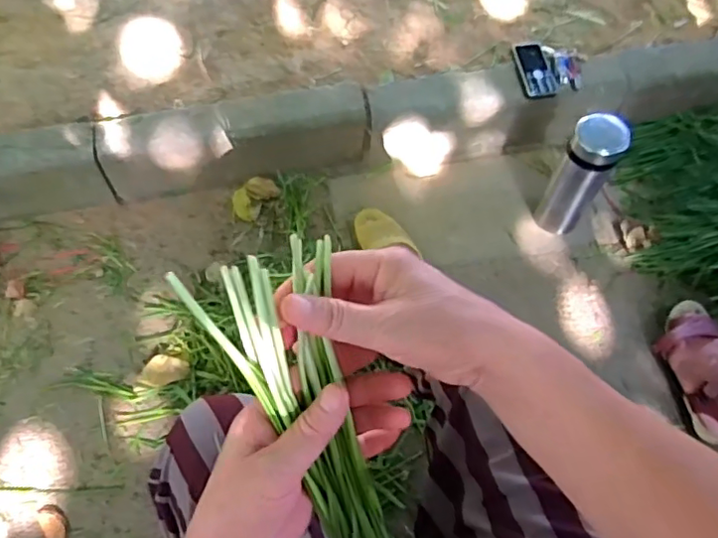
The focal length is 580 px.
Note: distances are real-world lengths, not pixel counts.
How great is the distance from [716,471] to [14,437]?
96.2 cm

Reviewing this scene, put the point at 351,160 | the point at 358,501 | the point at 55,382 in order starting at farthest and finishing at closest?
the point at 351,160 > the point at 55,382 > the point at 358,501

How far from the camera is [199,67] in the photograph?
1.191 m

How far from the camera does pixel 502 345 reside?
0.333 m

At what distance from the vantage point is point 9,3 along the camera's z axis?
1.258m

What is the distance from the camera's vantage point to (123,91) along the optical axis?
1.136m

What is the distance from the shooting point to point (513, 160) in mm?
1247

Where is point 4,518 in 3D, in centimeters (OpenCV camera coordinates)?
(-54.7, 38.5, 84.0)

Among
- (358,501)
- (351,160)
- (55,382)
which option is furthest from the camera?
(351,160)

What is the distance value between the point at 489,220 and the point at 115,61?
824 mm

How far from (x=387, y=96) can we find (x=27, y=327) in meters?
0.782

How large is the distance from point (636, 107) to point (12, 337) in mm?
1271

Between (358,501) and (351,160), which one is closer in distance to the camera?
(358,501)

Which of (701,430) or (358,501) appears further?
(701,430)

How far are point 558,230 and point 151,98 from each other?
0.836 m

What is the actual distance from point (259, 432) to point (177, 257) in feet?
2.621

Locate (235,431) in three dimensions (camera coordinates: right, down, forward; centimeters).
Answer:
(-7.4, 9.7, 33.9)

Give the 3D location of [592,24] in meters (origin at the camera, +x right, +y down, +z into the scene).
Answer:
(0.506, -0.534, 1.330)

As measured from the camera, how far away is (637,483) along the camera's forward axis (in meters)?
0.328

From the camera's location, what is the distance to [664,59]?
1163 millimetres

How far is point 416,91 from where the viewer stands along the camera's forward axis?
43.79 inches

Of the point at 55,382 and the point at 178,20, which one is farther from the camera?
the point at 178,20

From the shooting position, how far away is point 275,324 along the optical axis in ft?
1.085
